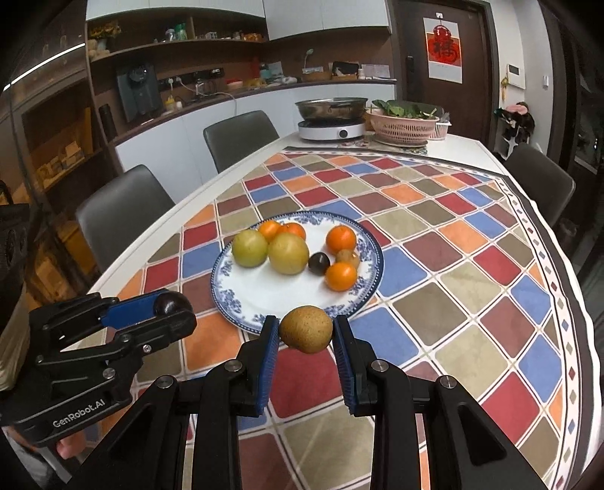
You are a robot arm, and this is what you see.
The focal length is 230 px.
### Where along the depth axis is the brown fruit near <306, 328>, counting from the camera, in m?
about 0.107 m

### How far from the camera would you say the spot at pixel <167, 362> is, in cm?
about 21.0 cm

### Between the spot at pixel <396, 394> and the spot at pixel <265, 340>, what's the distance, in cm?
about 5.8 cm

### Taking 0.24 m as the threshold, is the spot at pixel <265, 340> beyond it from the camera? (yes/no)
no

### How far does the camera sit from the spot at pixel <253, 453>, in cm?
about 14.0 cm

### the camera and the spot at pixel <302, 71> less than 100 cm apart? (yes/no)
no

